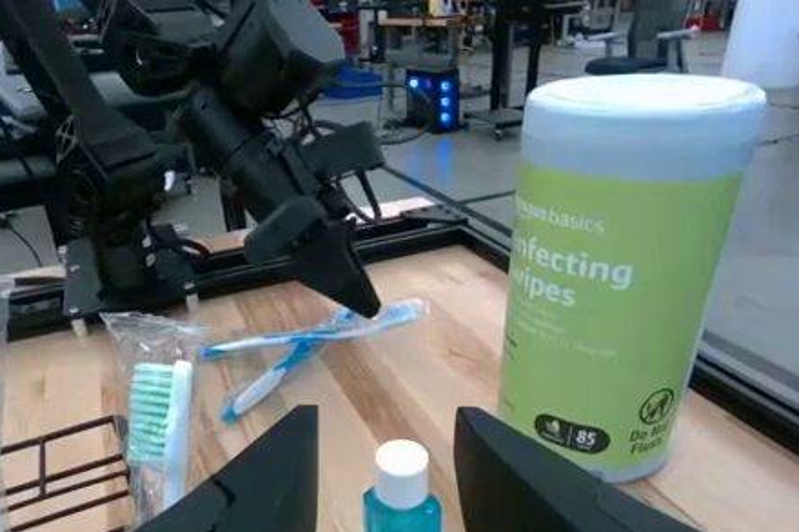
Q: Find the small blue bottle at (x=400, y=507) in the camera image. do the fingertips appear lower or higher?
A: higher
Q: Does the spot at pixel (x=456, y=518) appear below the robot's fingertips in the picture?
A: yes
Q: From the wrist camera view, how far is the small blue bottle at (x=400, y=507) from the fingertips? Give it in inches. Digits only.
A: 6.2
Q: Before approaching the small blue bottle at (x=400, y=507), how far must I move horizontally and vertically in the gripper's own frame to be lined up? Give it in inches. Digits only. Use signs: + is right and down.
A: [0.8, 4.1]
